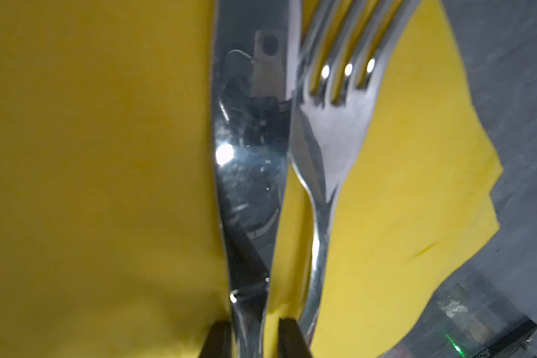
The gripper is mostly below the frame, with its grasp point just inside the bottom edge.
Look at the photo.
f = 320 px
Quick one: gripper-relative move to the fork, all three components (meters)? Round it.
right: 0.02, then up: 0.07, then forward: 0.00
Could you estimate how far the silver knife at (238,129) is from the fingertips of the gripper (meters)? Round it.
0.07
